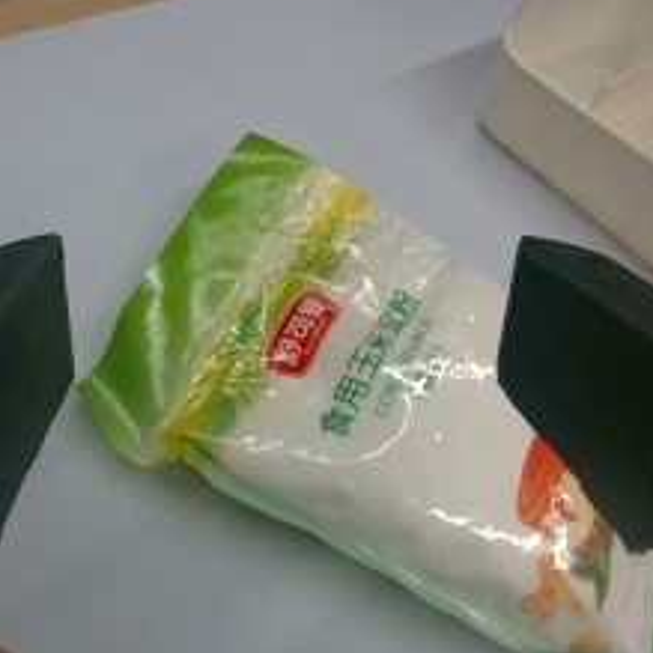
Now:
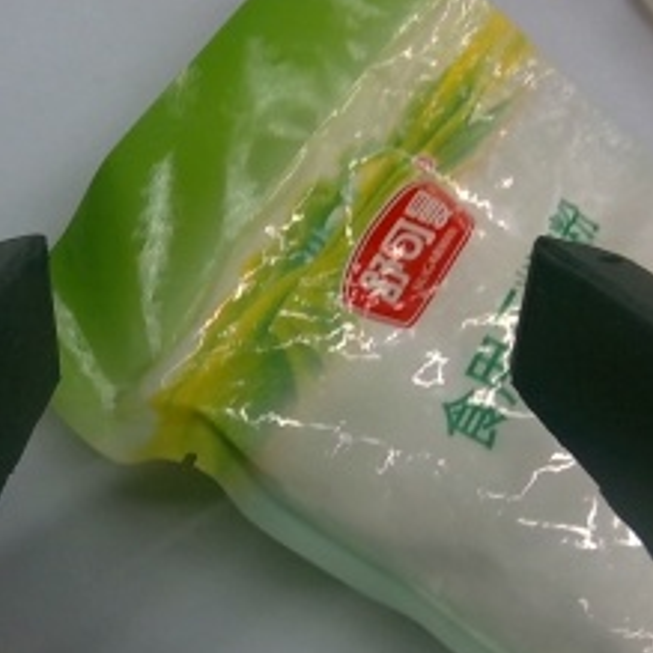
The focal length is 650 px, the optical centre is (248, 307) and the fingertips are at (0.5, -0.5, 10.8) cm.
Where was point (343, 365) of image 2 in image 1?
[263, 402]
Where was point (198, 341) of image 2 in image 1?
[184, 398]
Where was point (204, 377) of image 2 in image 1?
[187, 417]
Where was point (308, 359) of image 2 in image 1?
[244, 400]
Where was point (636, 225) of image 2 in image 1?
[442, 298]
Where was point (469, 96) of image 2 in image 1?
[333, 235]
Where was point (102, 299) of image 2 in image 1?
[130, 382]
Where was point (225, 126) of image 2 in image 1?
[188, 277]
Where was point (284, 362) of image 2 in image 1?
[231, 404]
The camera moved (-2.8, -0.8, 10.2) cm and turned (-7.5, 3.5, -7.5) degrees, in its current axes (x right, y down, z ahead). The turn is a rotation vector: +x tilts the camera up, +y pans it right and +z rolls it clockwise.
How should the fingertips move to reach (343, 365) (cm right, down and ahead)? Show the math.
Same point in image 1: (263, 402)
Lens distortion: small
Without the rotation = (263, 402) rotated by (7.5, -3.5, 7.5) degrees = (217, 315)
Shift in x = 217 - 343 = -126 px
Pixels from centre = 217 - 248 = -31 px
Depth = (focal length × move right - pixels from centre × move ahead) / shift = (650 × (-2.8) - (-31) × 10.2) / (-126) = (-1820 - (-316.2)) / (-126) = -1503.8 / (-126) = 11.9 cm
Right of the camera = (x - centre x) × depth / focal length = (343 - 248) × 11.9 / 650 = 1.7 cm
Down from the camera = (y - centre y) × depth / focal length = (365 - 307) × 11.9 / 650 = 1.1 cm
Offset = (right, down, depth) - fingertips = (1.7, 1.1, 11.9) - (0.5, -0.5, 10.8) = (1.2, 1.6, 1.1) cm
Is that point where the fingertips would close? maybe
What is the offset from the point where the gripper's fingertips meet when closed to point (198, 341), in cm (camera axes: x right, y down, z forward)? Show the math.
Same point in image 1: (184, 398)
Lens distortion: small
Without the rotation = (184, 398) rotated by (7.5, -3.5, 7.5) degrees = (139, 301)
Shift in x = 139 - 198 = -59 px
Pixels from centre = 139 - 248 = -109 px
Depth = (focal length × move right - pixels from centre × move ahead) / shift = (650 × (-2.8) - (-109) × 10.2) / (-59) = (-1820 - (-1111.8)) / (-59) = -708.2 / (-59) = 12.0 cm
Right of the camera = (x - centre x) × depth / focal length = (198 - 248) × 12.0 / 650 = -0.9 cm
Down from the camera = (y - centre y) × depth / focal length = (341 - 307) × 12.0 / 650 = 0.6 cm
Offset = (right, down, depth) - fingertips = (-0.9, 0.6, 12.0) - (0.5, -0.5, 10.8) = (-1.4, 1.1, 1.2) cm
Is that point where the fingertips would close? maybe
